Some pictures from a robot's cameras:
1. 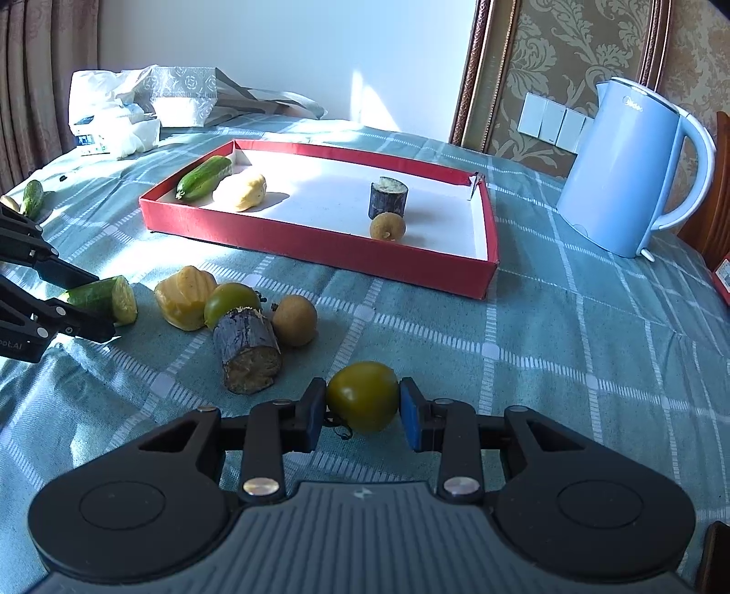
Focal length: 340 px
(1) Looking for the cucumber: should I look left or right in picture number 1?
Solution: left
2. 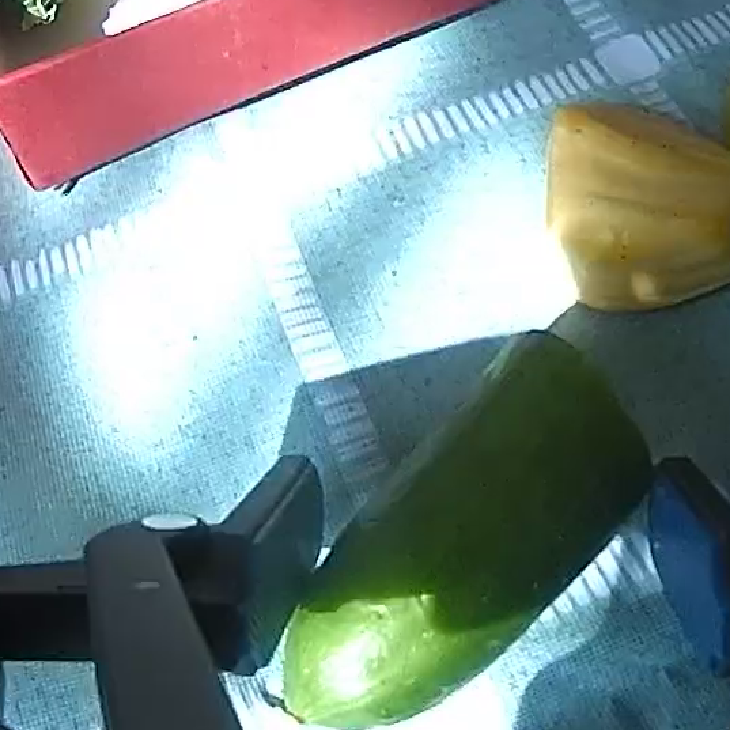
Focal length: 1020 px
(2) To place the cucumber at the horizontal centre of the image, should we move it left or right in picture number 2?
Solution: left
